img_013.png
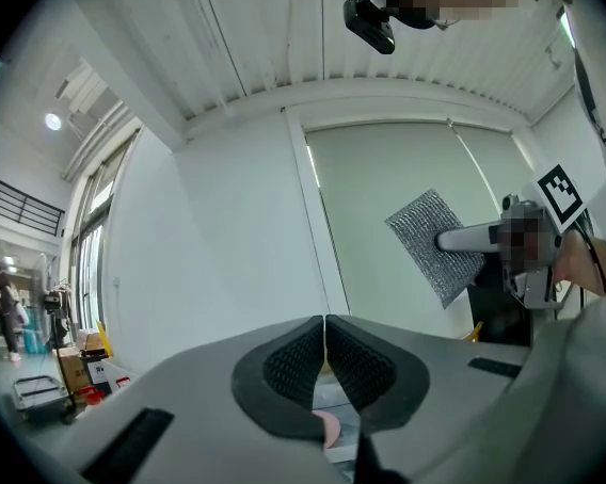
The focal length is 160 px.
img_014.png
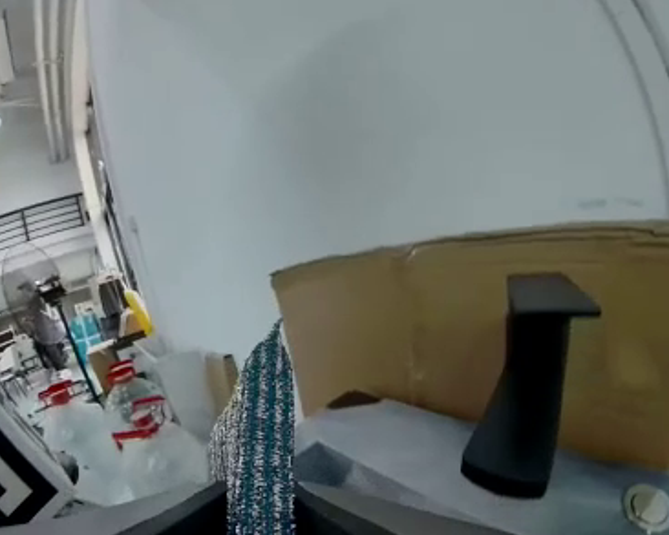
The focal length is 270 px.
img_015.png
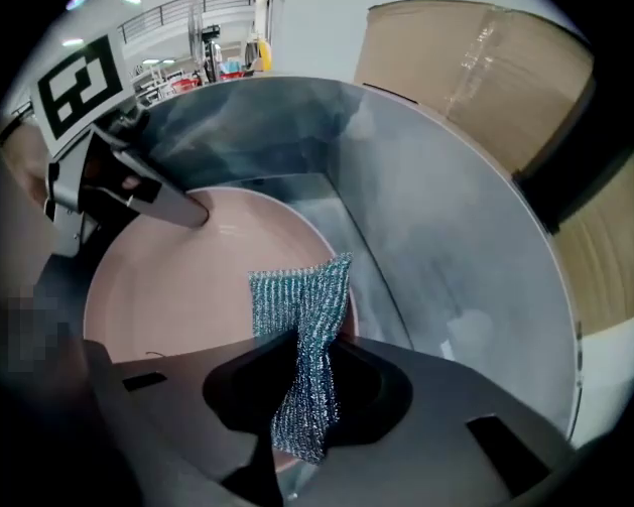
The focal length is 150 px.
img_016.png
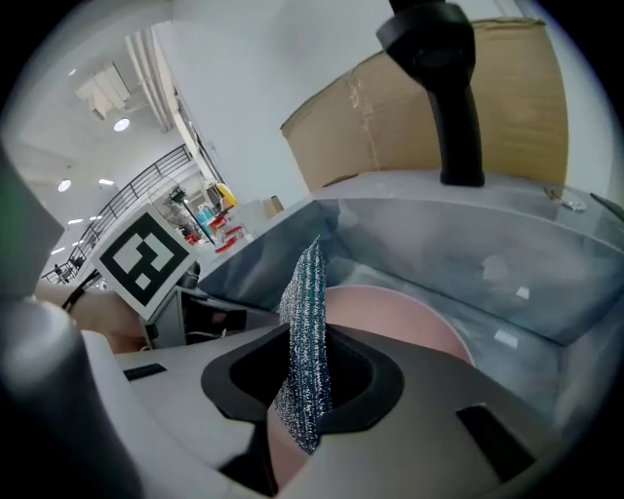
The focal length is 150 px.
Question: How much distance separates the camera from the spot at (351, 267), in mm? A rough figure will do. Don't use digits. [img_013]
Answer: One thousand four millimetres

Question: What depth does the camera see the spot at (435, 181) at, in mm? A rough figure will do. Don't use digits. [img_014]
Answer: Three hundred twenty-one millimetres

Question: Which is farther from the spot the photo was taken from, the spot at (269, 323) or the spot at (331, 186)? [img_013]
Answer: The spot at (331, 186)

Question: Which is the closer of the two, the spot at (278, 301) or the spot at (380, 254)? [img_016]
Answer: The spot at (380, 254)

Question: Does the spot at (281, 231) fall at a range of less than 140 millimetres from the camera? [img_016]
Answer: No

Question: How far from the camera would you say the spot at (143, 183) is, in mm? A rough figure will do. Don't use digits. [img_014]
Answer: One thousand eighty-eight millimetres

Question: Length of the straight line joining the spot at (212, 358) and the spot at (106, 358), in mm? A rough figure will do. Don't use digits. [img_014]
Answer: One thousand five hundred seventy-six millimetres

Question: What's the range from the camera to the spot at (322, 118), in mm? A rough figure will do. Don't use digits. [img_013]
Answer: One thousand one hundred ninety-eight millimetres

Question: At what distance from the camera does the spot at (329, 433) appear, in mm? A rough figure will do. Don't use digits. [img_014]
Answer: Two hundred ninety-four millimetres

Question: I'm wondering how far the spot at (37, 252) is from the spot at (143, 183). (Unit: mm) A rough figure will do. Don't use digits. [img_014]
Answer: Four thousand four hundred sixty-nine millimetres

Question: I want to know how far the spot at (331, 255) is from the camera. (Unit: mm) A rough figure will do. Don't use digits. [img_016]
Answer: Two hundred ninety-five millimetres

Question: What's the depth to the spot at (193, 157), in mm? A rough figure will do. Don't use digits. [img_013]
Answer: One thousand one hundred fifty-nine millimetres

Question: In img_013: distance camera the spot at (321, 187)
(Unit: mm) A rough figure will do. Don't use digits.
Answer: One thousand one hundred forty-nine millimetres

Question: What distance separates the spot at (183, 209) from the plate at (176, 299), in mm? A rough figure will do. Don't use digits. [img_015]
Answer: Eighty-four millimetres

